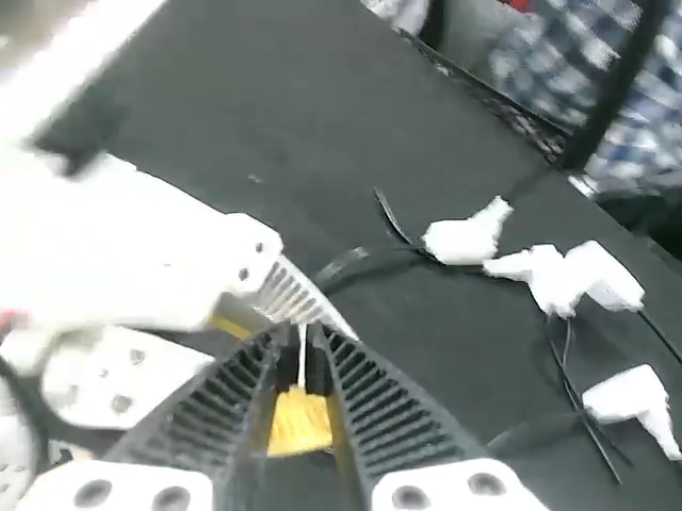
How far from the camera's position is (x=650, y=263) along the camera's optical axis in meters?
0.449

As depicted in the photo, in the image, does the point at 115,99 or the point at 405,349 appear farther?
the point at 115,99

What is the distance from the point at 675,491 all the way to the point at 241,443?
0.366 meters

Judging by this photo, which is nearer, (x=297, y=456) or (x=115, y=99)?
(x=297, y=456)

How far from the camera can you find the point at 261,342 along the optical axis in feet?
0.368

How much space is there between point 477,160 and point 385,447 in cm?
43.6

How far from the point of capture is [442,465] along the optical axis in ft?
0.255

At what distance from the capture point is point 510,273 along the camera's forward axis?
0.397 metres

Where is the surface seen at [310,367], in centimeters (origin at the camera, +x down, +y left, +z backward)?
(2.9, 0.6, -11.8)

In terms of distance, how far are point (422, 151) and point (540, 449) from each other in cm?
27.7

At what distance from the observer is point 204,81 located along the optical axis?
18.12 inches

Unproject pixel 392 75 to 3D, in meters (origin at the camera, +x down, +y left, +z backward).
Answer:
(-0.193, -0.064, -0.535)

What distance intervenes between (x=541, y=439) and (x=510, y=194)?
0.752 ft

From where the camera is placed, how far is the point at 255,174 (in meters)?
0.406

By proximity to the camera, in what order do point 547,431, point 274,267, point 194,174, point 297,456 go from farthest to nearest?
point 194,174, point 547,431, point 297,456, point 274,267

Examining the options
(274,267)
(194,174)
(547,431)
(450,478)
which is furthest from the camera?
(194,174)

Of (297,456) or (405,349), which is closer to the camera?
(297,456)

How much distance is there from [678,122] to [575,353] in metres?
0.443

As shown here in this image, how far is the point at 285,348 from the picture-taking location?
11.3 centimetres

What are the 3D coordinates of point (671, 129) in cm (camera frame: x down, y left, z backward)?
(-16.0, -44.5, -63.9)

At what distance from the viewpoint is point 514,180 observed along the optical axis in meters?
0.476

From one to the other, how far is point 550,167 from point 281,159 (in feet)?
0.916

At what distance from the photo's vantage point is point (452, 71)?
575mm
